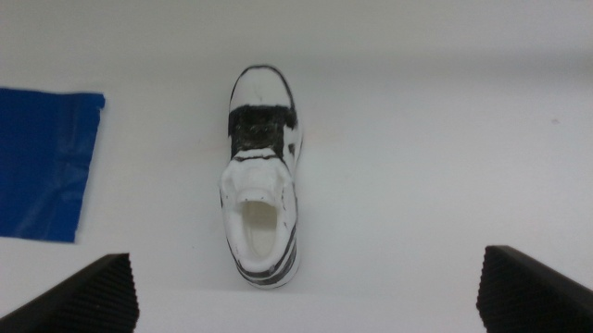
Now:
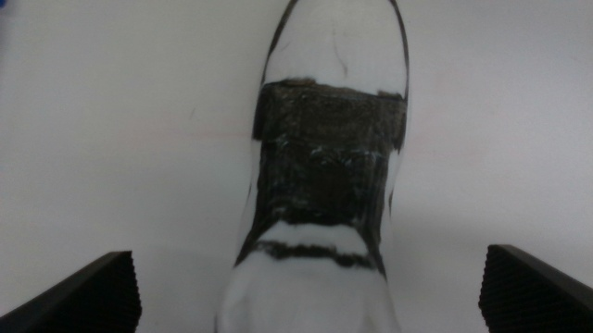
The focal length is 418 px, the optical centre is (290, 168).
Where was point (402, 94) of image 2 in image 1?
[288, 107]
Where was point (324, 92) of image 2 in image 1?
[253, 108]
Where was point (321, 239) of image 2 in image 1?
[256, 152]
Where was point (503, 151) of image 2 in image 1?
[350, 132]
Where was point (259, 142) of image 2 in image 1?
[230, 135]
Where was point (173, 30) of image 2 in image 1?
[185, 106]
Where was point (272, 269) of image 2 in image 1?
[239, 163]
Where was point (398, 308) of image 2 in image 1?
[316, 217]
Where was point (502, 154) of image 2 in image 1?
[350, 133]
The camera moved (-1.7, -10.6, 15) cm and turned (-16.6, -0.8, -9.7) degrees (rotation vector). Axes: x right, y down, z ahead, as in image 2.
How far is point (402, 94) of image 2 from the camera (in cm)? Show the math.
Same point in image 1: (288, 107)
Lens distortion: small
With the camera's turn undone = (288, 107) rotated by (16.6, 0.8, 9.7) degrees = (316, -24)
Parallax in y = -24 − 94 = -118 px
Pixels from centre = -24 − 168 = -192 px
Depth = (focal length × move down − pixels from centre × move ahead) / parallax = (418 × (-10.6) − (-192) × 15) / (-118) = (-4430.8 − (-2880)) / (-118) = -1550.8 / (-118) = 13.1 cm
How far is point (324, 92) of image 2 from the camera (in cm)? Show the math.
Same point in image 1: (253, 108)
Lens distortion: small
With the camera's turn undone = (253, 108) rotated by (16.6, 0.8, 9.7) degrees = (278, -30)
Parallax in y = -30 − 92 = -122 px
Pixels from centre = -30 − 168 = -198 px
Depth = (focal length × move down − pixels from centre × move ahead) / parallax = (418 × (-10.6) − (-198) × 15) / (-122) = (-4430.8 − (-2970)) / (-122) = -1460.8 / (-122) = 12.0 cm
